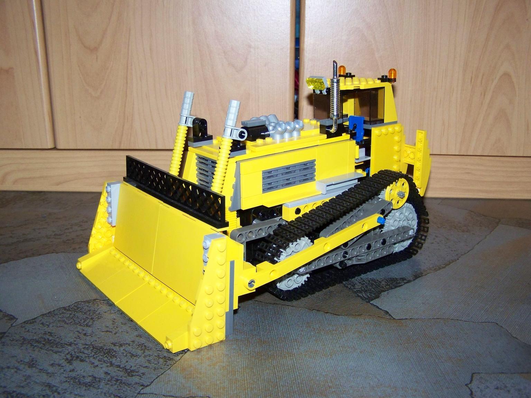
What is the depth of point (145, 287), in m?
0.363
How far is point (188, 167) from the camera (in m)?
0.413
